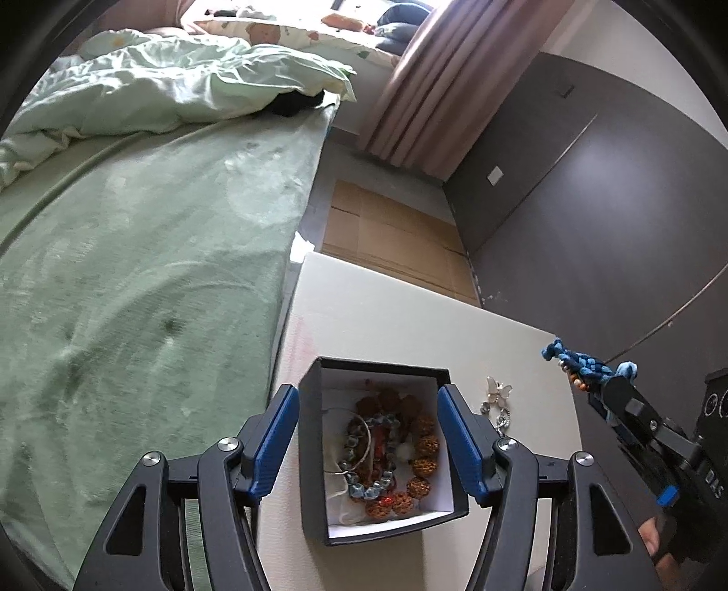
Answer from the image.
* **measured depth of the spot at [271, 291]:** 25 cm
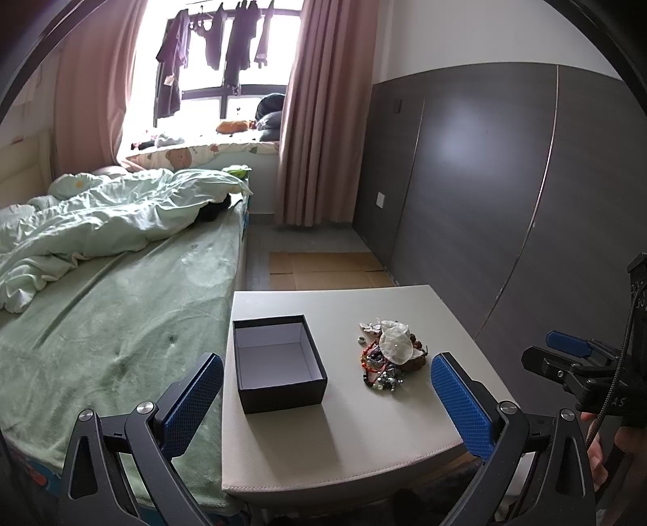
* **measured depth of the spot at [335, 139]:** 149 cm
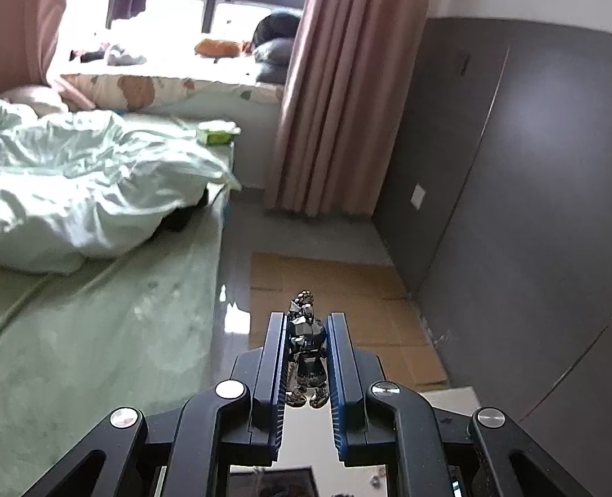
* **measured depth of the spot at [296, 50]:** 135 cm
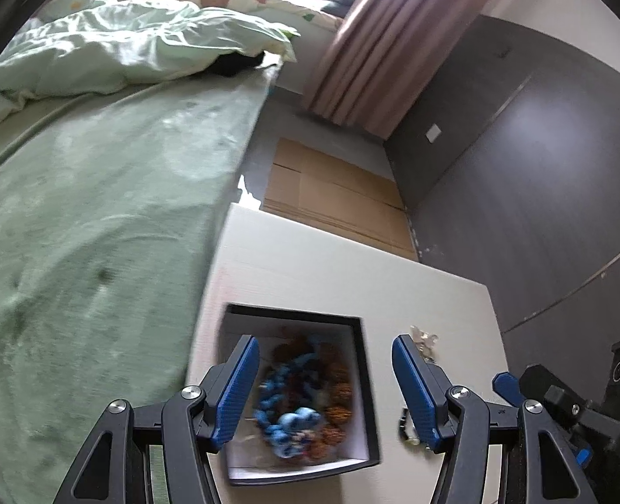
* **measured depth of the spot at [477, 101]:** 89 cm
